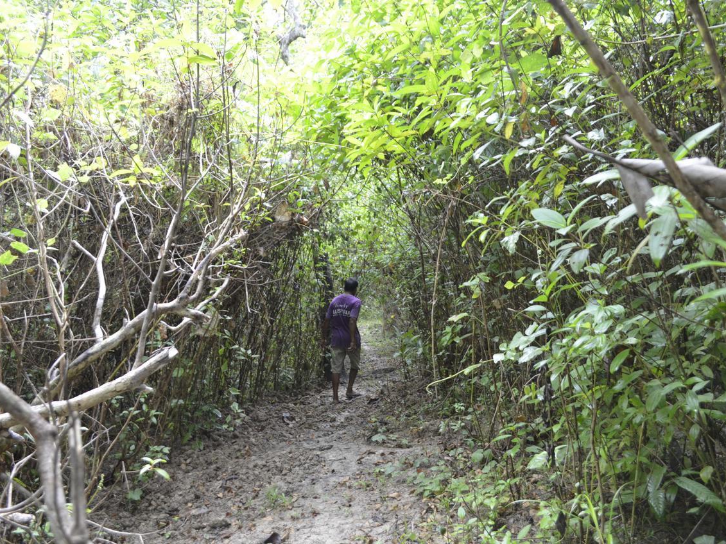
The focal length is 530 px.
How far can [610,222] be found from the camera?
4.06ft

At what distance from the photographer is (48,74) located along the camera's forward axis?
330 cm

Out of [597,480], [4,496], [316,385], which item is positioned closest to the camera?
[597,480]

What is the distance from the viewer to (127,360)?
400 centimetres

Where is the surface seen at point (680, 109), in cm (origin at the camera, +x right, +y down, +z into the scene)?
(143, -73, 234)

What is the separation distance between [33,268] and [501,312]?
2985 millimetres

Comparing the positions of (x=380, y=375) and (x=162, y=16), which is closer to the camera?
(x=162, y=16)

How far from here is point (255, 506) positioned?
416 cm

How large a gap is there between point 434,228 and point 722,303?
3.06 meters

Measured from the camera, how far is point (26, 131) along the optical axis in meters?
2.54

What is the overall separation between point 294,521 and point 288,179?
2.77 metres

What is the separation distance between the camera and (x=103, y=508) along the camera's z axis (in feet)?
13.4

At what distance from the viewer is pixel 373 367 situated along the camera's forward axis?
949 centimetres

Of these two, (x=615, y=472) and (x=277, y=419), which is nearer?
(x=615, y=472)

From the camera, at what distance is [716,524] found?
2.04 m

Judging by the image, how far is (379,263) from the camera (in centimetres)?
780

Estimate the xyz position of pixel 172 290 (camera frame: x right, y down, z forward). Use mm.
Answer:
(-1617, 155, 4531)

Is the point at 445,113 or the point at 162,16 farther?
the point at 162,16

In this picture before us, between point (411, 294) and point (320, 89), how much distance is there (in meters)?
3.07

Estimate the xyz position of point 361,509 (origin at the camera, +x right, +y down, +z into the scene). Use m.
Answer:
(-0.01, 1.75, 3.88)

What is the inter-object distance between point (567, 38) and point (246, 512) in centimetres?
385

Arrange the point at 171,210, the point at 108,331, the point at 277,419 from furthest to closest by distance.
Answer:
the point at 277,419
the point at 108,331
the point at 171,210

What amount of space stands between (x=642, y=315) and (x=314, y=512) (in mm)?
3007
